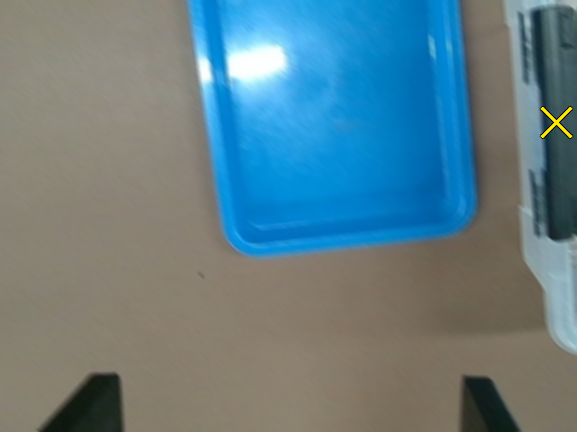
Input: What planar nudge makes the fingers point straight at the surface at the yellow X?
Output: 0.18 m to the right, then 0.09 m up
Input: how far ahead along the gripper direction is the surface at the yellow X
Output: 0.28 m
